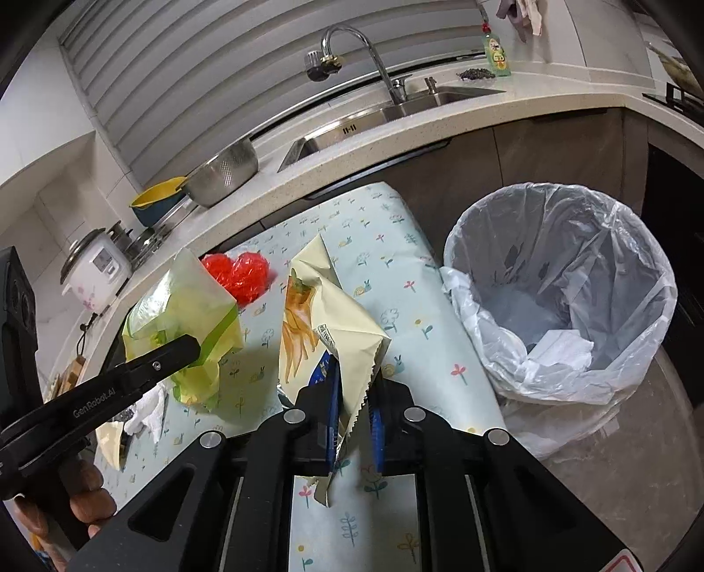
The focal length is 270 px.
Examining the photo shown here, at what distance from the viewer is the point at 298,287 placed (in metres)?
0.157

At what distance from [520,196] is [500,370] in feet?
0.722

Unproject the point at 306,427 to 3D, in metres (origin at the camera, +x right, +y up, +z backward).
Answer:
(-0.014, -0.040, -0.074)

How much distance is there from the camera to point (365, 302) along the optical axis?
0.831ft

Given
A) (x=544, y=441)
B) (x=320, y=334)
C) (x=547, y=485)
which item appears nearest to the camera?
(x=547, y=485)

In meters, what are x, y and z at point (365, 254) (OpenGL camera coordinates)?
(0.013, 0.046, -0.305)

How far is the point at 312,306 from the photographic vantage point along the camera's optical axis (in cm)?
13.4

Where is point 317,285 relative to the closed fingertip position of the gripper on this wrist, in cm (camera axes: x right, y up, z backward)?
(-2.0, 4.2, -1.1)

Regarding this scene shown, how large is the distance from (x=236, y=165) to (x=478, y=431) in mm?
741

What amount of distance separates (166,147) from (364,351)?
1248mm

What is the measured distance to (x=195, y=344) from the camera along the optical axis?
15.8 cm

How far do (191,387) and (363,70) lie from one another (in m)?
1.089

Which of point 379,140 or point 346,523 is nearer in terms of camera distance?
point 346,523

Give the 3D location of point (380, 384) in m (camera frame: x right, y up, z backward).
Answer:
(0.010, -0.032, -0.097)

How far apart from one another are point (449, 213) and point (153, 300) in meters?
0.543

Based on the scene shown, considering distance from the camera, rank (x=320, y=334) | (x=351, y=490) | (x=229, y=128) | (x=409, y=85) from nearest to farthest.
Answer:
(x=320, y=334), (x=351, y=490), (x=409, y=85), (x=229, y=128)

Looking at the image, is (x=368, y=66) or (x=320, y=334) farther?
(x=368, y=66)

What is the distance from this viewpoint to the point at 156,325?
14.3 centimetres

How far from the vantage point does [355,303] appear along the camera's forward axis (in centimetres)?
11.6

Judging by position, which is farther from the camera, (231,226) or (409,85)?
(409,85)

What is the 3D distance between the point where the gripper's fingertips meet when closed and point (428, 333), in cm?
9.1

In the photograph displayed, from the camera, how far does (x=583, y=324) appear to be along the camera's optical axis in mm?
303

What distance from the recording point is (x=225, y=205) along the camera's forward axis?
1.855 feet

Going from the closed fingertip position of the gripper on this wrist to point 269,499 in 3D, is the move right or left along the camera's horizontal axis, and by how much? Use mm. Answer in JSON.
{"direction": "left", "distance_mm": 20}

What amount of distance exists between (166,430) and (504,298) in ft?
1.718

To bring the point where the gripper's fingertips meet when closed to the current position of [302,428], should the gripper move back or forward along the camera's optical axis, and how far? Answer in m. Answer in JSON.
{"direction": "back", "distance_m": 0.056}

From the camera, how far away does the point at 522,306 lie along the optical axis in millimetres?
403
